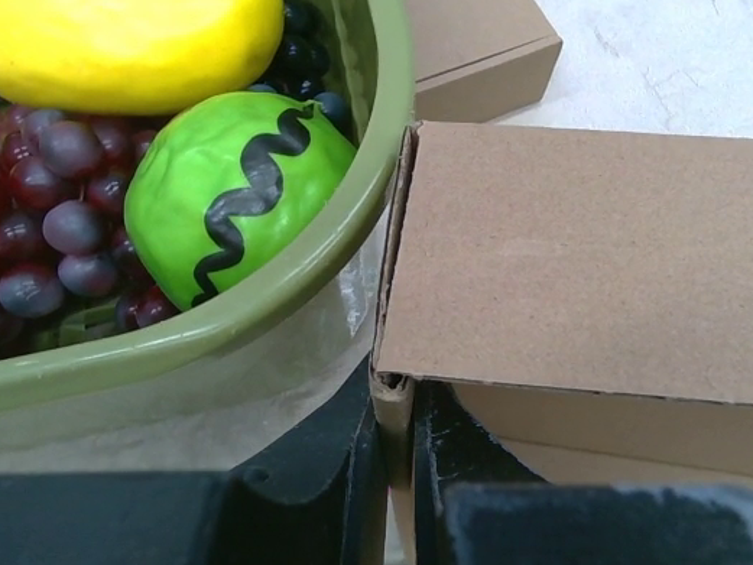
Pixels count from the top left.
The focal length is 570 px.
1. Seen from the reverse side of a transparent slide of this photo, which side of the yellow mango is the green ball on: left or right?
left
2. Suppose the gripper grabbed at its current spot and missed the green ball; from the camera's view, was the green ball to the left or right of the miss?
left
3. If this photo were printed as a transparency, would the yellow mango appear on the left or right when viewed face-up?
left
